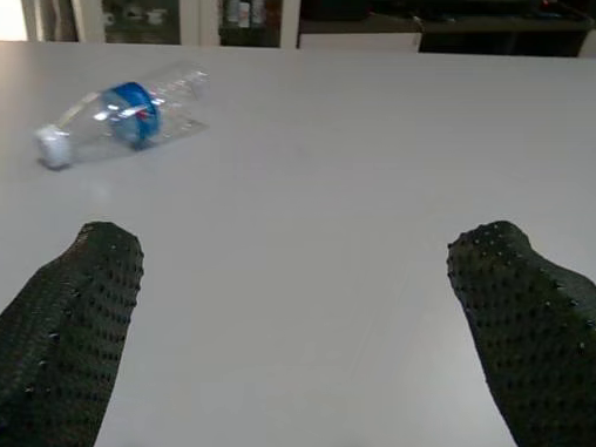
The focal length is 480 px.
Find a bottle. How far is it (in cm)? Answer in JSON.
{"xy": [144, 113], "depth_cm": 36.7}
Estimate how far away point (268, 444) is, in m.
0.167
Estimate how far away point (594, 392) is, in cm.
6.4
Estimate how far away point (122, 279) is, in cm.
8.9
